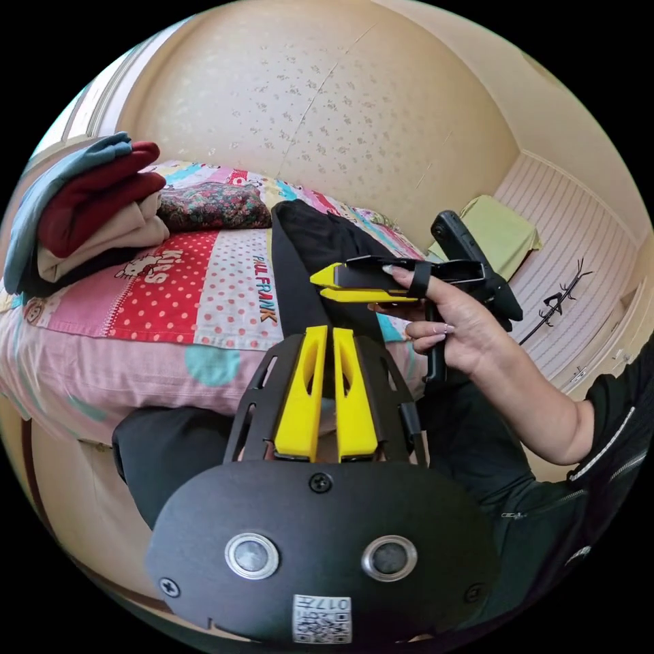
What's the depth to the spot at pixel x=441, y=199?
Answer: About 69 in
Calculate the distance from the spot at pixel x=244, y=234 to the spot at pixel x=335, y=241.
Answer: About 14 in
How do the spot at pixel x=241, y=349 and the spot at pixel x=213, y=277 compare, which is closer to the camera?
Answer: The spot at pixel x=241, y=349
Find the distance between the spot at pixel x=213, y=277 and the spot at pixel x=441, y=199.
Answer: About 103 in
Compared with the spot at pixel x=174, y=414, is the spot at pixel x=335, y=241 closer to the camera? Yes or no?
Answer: No
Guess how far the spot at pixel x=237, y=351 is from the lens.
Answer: About 9 in
